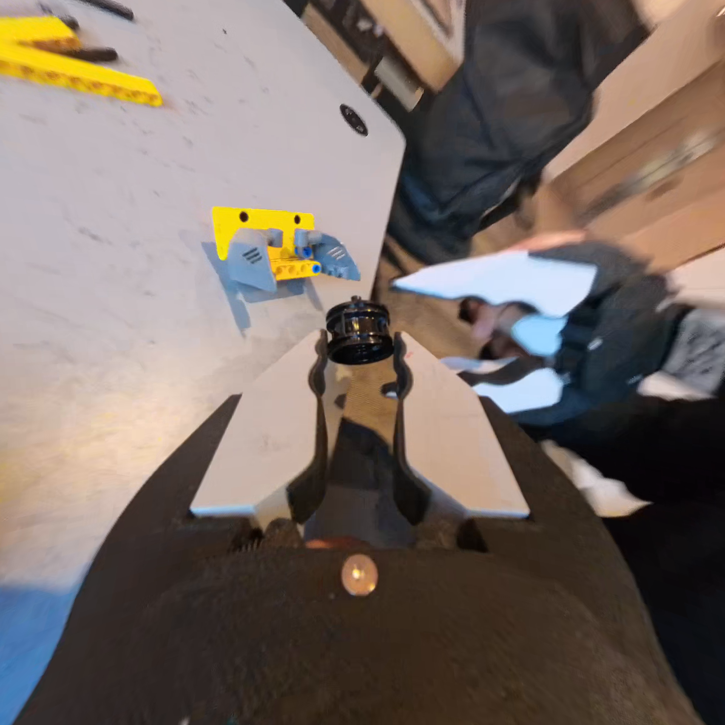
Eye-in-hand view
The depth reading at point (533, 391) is 17.0 centimeters.
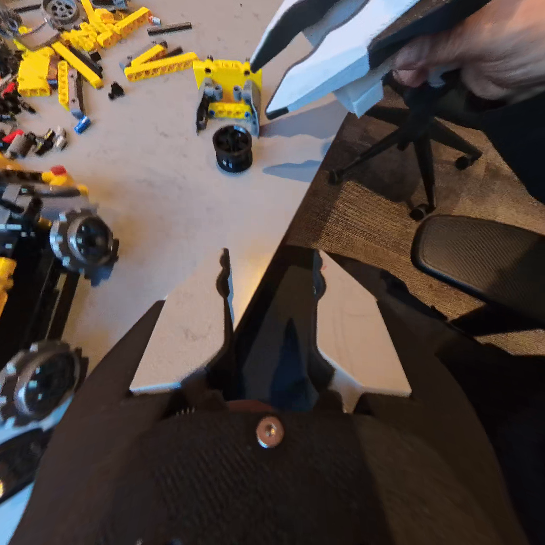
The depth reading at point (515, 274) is 21.7 centimeters.
